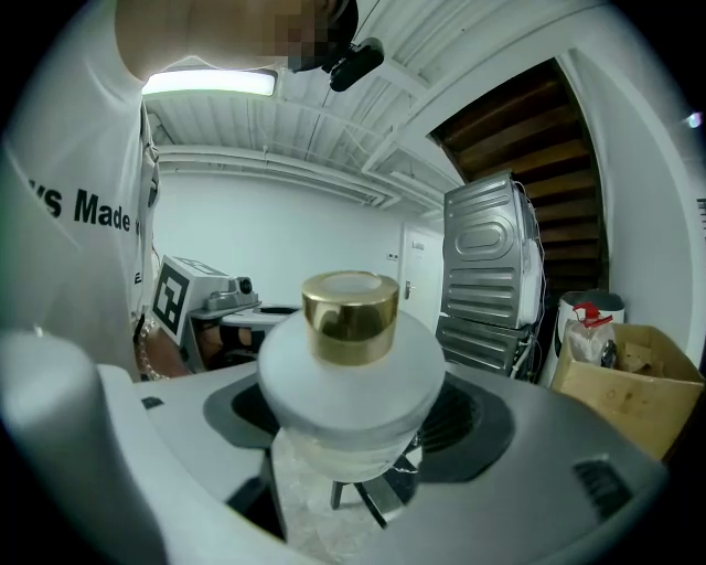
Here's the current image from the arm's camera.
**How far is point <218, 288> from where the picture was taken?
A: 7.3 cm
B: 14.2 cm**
B

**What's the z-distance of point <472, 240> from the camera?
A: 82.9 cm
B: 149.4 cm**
A

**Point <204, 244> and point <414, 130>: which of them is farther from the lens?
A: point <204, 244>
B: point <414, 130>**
A

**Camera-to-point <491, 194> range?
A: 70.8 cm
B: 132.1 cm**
A

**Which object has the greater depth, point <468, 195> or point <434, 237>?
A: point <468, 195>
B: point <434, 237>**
B

